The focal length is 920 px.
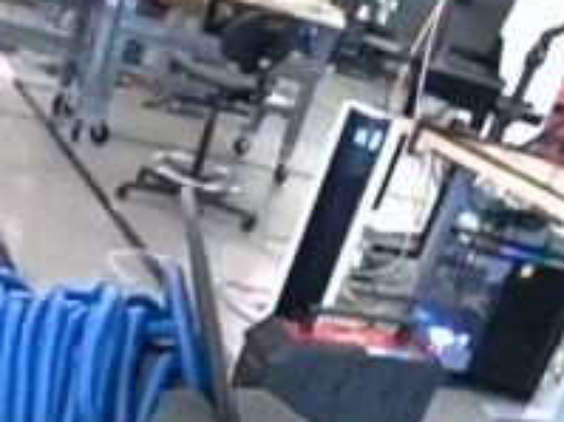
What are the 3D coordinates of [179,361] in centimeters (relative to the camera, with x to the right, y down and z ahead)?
(-1.3, 1.9, 11.5)

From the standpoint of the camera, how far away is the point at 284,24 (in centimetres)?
437.9

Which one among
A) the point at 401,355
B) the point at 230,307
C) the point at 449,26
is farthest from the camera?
the point at 449,26

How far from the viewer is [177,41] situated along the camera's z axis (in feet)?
15.197

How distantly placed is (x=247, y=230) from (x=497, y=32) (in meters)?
1.375

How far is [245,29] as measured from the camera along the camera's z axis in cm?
428.6

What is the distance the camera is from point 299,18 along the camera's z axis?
443.5cm

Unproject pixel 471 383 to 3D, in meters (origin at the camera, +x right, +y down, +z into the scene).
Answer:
(0.683, 0.644, 3.471)

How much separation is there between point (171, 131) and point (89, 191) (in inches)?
47.60

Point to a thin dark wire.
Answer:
(199, 290)

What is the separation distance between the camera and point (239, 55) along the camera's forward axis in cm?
425.1

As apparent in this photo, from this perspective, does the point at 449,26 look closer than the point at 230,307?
No

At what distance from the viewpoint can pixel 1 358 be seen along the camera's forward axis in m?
0.119

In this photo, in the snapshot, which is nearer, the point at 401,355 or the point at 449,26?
the point at 401,355

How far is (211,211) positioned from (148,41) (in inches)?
39.96

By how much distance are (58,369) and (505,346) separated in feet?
11.331

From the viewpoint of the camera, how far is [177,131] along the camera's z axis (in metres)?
5.357

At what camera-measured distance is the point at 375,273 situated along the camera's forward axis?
156.39 inches
